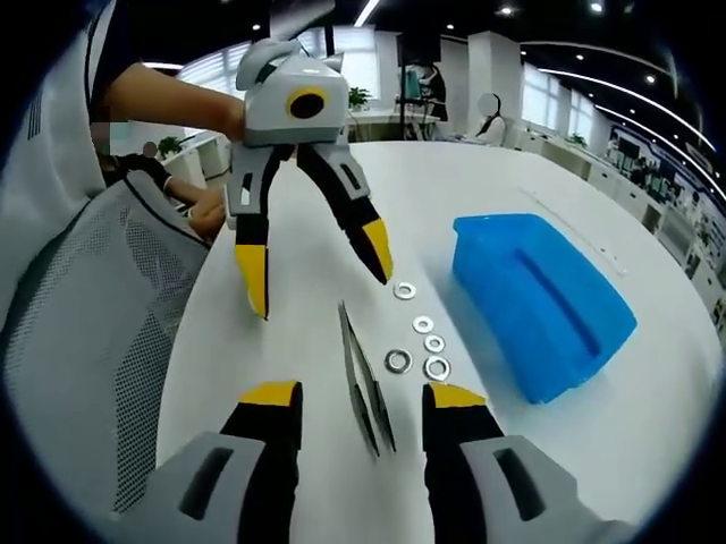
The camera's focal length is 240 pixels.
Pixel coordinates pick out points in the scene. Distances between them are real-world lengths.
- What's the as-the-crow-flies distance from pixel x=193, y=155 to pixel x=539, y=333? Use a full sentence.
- The direct distance between pixel x=193, y=155 and pixel x=539, y=333 works out to 150.2 in.
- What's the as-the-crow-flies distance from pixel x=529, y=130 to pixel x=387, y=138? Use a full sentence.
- The direct distance between pixel x=529, y=130 and pixel x=387, y=138 works out to 84.7 in.
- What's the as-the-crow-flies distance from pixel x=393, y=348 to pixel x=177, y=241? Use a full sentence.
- The direct distance between pixel x=393, y=348 and pixel x=177, y=241 works out to 10.9 in.
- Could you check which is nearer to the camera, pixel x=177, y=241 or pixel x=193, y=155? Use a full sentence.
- From the camera's viewpoint, the closer of pixel x=177, y=241 and pixel x=193, y=155 is pixel x=177, y=241.
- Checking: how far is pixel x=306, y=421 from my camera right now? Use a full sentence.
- Measured from the camera, pixel x=306, y=421 is 5.0 in away.
